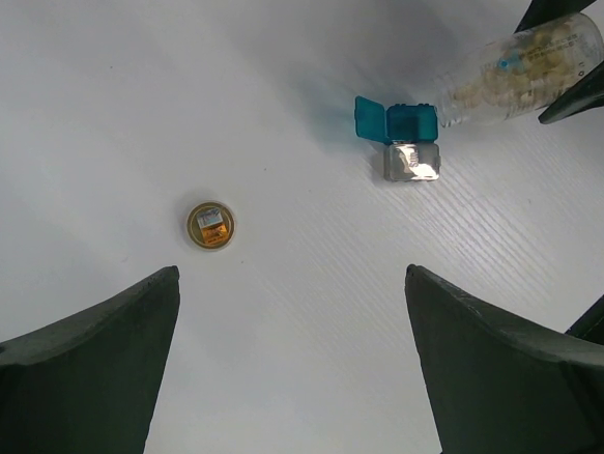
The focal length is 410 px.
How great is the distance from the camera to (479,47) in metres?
0.33

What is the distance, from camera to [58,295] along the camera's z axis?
31.2 cm

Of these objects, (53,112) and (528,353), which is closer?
(528,353)

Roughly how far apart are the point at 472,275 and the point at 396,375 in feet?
0.34

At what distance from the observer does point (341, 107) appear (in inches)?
12.74

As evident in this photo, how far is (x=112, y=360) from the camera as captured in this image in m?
0.10

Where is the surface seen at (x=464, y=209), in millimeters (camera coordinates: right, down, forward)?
(132, -14, 330)

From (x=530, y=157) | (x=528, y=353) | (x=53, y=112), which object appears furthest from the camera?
(x=530, y=157)

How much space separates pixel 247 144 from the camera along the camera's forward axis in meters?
0.32

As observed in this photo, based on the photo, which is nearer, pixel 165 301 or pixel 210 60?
pixel 165 301

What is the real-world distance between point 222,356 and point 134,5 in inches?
11.22

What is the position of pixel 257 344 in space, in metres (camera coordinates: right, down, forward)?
(-0.035, 0.093, 0.321)

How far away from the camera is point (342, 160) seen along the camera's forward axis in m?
0.32

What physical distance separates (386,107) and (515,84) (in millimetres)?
97

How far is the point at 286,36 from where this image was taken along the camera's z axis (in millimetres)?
321

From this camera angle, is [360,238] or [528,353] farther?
[360,238]

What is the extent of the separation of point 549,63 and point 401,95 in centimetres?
10.7

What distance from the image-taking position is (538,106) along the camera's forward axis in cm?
26.2

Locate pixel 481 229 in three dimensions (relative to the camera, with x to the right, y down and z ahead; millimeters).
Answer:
(146, 2, 331)

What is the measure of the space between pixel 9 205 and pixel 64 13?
156mm

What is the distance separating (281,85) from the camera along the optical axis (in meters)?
0.32

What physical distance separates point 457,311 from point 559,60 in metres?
0.22

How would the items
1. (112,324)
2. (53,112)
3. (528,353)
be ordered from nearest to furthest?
(528,353) → (112,324) → (53,112)
